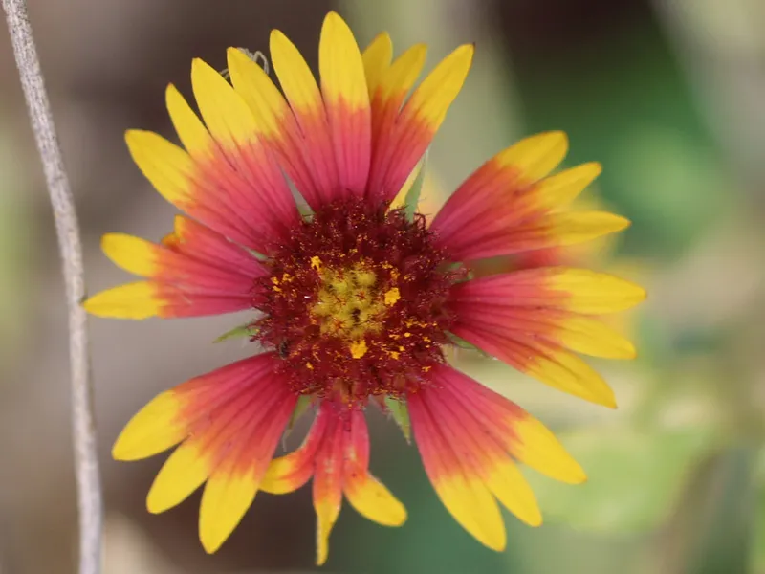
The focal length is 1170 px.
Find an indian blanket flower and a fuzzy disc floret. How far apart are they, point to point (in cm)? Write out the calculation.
Indian blanket flower: at (356, 288), depth ~ 10.4 cm
Fuzzy disc floret: at (357, 302), depth ~ 10.4 cm
Difference in the image plane ~ 0.1 cm
Depth difference = 10.4 - 10.4 = 0.0 cm
Total distance = sqrt(difference in the image plane**2 + depth difference**2) = sqrt(0.1**2 + 0.0**2) = 0.1 cm
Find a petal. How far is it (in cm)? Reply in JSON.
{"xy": [553, 290], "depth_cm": 10.2}
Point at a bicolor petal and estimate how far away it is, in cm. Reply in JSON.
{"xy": [546, 325], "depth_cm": 10.3}
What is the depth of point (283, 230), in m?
0.106
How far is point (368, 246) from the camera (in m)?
0.104
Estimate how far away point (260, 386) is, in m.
0.106
